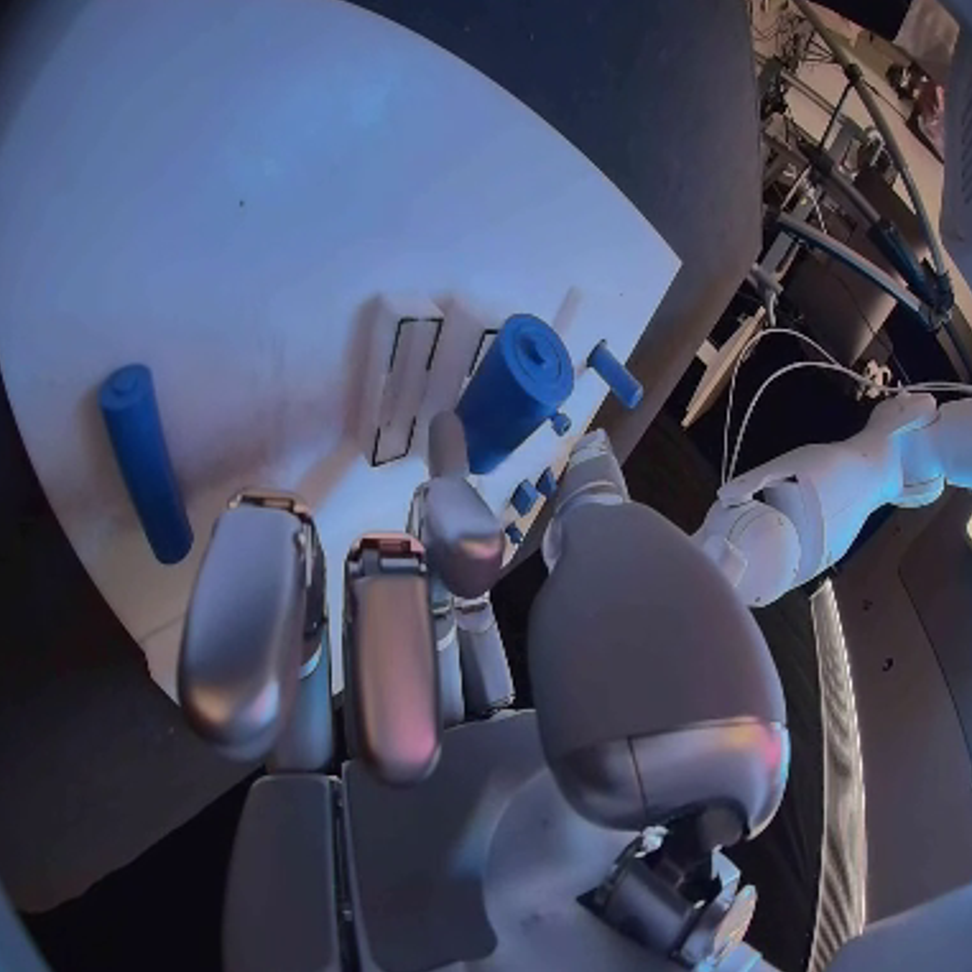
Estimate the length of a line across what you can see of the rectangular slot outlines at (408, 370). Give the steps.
True size ≈ 5.4 cm
Endpoints: (387, 462), (422, 316)
Size in pixels = √((422 - 387)² + (462 - 316)²) = 150 px
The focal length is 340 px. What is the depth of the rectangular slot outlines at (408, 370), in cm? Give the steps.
Distance = focal length × true size / size in pixels = 340 × 5.4 / 150 = 12.2 cm
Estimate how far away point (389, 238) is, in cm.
8.7
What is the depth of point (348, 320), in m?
0.095
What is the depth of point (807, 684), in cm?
166.5
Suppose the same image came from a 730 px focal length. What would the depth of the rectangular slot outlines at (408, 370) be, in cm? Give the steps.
Distance = focal length × true size / size in pixels = 730 × 5.4 / 150 = 26.3 cm
